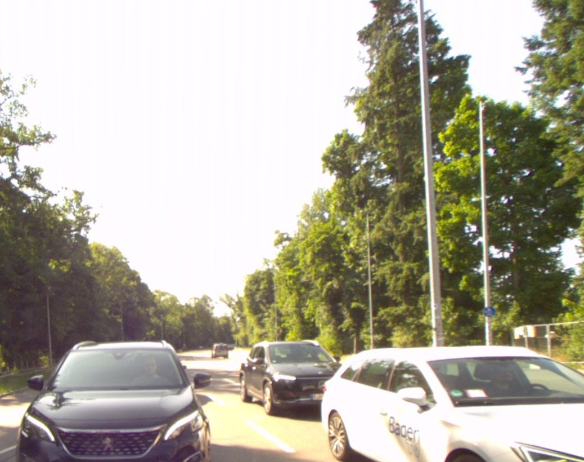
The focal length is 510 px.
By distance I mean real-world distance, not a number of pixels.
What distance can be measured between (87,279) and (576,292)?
30.5 m

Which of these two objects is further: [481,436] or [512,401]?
[512,401]

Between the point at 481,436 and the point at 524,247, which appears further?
the point at 524,247

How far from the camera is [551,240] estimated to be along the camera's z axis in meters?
34.8

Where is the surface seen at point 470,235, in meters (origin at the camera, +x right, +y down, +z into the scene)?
(9.97, 0.69, 36.24)

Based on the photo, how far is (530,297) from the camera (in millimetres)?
34733

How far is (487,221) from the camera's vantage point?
3218 centimetres

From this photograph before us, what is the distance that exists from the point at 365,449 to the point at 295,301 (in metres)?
65.2

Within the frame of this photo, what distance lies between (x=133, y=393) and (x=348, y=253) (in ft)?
144

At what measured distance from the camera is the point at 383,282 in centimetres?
4809

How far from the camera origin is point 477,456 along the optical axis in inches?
161

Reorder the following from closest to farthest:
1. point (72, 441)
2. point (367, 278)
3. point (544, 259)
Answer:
point (72, 441)
point (544, 259)
point (367, 278)

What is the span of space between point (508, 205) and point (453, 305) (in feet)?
21.6

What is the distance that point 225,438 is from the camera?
8.55 metres

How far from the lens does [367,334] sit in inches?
1910

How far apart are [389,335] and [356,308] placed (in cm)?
531

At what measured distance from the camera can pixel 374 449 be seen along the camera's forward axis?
18.1 feet

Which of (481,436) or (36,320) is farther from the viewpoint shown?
(36,320)

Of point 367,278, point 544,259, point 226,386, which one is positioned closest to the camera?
point 226,386

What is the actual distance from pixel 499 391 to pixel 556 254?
31.0m

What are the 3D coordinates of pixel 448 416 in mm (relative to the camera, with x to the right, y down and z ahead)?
(1531, 1902, 5644)

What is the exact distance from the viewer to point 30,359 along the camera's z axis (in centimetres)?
4177

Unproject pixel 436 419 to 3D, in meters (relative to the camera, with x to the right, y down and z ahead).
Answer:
(1.24, 1.68, 4.89)
